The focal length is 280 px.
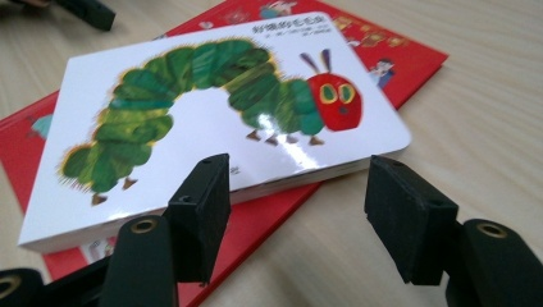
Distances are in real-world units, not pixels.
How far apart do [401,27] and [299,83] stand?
0.402 ft

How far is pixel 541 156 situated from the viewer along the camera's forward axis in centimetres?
14.6

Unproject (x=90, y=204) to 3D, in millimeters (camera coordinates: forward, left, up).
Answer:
(120, 79, -22)

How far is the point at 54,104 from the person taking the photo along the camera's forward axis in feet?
0.595

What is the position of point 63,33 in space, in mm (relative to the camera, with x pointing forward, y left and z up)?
(248, 187, 108)

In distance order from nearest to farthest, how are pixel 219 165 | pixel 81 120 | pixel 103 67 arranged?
pixel 219 165
pixel 81 120
pixel 103 67

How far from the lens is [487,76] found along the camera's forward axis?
0.182 meters

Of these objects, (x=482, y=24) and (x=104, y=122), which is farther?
(x=482, y=24)

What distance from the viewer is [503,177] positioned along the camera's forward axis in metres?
0.141

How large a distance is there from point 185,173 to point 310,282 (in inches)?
2.83

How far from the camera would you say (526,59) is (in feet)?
0.615

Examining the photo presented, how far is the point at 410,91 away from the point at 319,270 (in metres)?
0.115

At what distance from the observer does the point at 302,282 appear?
11.9 centimetres

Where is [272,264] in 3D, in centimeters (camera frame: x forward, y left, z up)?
(12.4, 0.0, -5.0)

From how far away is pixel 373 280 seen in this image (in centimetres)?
11.8

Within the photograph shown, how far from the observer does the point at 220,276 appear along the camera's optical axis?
4.59 inches

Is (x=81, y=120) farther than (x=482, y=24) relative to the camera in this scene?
No

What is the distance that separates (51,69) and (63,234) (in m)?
0.169

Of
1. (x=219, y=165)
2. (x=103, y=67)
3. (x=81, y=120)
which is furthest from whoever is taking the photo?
(x=103, y=67)

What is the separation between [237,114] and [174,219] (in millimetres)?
88

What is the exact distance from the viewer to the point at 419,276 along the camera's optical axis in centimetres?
6.9

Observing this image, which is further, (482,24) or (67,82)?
(482,24)

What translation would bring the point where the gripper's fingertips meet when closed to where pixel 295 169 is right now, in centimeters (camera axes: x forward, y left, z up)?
(1.2, -0.2, -0.1)

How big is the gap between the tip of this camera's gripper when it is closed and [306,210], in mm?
34

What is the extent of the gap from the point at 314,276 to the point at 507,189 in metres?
0.106

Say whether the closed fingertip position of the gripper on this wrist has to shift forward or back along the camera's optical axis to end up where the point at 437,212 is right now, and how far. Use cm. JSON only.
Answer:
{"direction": "back", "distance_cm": 5.0}

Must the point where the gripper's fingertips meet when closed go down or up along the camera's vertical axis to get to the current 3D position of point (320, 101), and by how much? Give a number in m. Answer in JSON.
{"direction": "up", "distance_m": 0.034}
